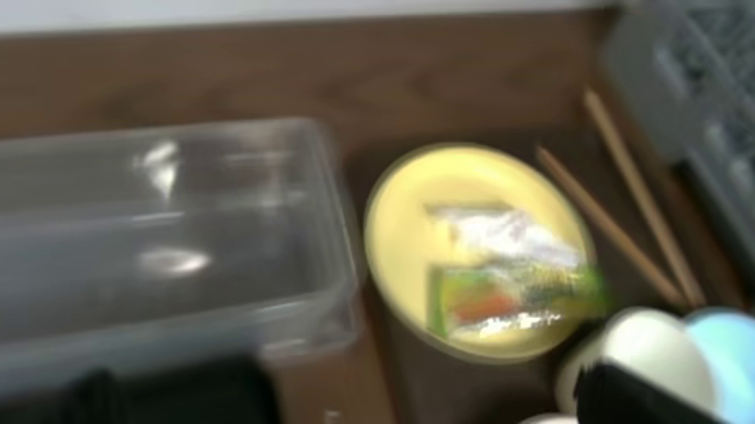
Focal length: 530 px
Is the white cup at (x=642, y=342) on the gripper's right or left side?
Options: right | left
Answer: right
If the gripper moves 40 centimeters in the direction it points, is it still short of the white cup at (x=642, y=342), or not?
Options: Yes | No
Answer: No
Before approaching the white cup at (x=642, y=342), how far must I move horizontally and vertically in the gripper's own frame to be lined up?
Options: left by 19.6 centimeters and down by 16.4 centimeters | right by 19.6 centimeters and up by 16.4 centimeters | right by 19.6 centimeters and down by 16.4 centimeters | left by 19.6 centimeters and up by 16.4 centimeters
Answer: right by 19.6 centimeters and down by 16.4 centimeters
